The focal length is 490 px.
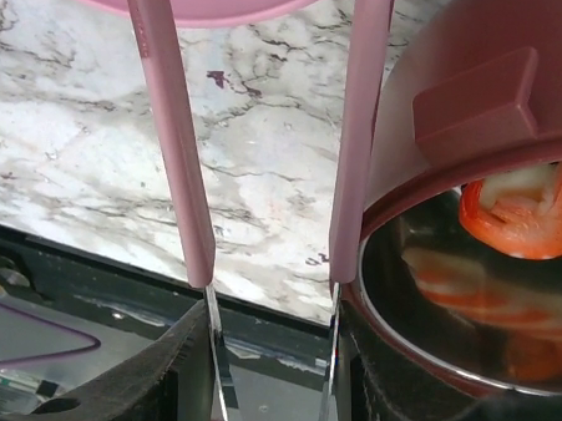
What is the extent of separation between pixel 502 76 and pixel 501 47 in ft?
0.066

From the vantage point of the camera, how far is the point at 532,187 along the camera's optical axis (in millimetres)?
174

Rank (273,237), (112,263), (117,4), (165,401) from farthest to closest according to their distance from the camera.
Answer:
(112,263) → (273,237) → (117,4) → (165,401)

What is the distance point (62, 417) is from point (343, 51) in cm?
16.7

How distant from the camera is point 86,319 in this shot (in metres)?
0.523

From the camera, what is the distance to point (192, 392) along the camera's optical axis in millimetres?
95

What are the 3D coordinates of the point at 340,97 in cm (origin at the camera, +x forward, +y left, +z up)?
(21.0, -2.6, 4.8)

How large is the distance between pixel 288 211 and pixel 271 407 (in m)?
0.407

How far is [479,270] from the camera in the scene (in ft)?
0.710

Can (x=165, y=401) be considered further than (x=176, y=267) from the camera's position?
No

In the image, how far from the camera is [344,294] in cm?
13.5

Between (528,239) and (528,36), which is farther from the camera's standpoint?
(528,239)

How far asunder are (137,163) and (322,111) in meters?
0.123

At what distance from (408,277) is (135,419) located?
16.0 cm

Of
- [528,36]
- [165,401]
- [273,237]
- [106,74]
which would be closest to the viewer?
[165,401]

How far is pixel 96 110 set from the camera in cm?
26.0

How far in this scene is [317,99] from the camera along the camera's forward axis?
0.702 feet

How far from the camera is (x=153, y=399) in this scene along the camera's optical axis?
0.074m

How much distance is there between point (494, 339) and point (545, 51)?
14.0cm

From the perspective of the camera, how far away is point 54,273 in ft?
1.489

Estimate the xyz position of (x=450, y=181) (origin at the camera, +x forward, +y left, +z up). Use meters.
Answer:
(0.096, -0.034, 0.006)

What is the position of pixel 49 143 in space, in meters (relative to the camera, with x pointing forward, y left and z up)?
(0.295, 0.137, 0.039)

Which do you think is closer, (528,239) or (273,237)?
(528,239)
